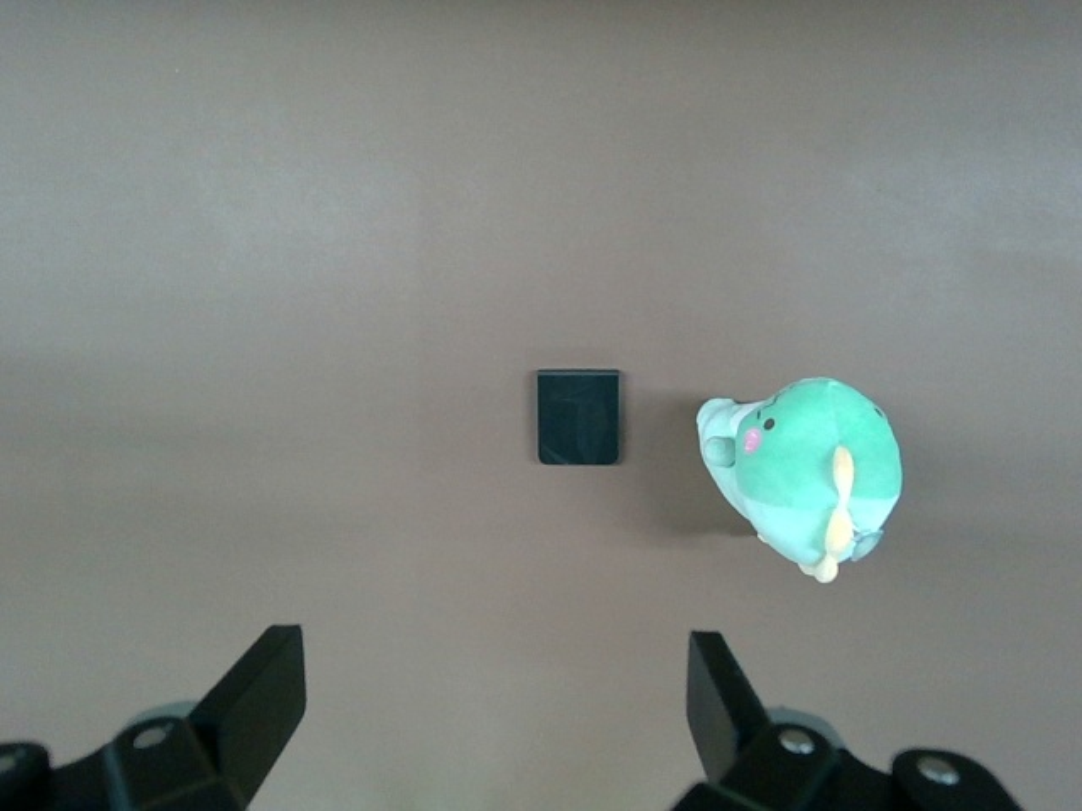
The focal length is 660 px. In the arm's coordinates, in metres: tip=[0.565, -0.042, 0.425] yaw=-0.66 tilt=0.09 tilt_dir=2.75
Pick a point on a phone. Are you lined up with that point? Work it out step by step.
Phone: pixel (579, 418)
Spot straight below the gripper: (567, 409)
Gap right in the image ≈ 0.010 m
Gap up in the image ≈ -0.008 m
Image right, in the arm's axes = (cos(yaw), sin(yaw)) = (cos(-0.66), sin(-0.66)) = (0.790, -0.613)
Image up, in the arm's axes = (-sin(yaw), cos(yaw)) = (0.613, 0.790)
Move = gap right * image right + gap up * image up = 0.010 * (0.790, -0.613) + (-0.008) * (0.613, 0.790) = (0.003, -0.012) m
New position = tip + move = (0.565, -0.042) + (0.003, -0.012) = (0.568, -0.054) m
Length of the move = sqrt(0.003^2 + (-0.012)^2) = 0.012 m
Lined up (within 0.02 m)? 0.012 < 0.02, so yes
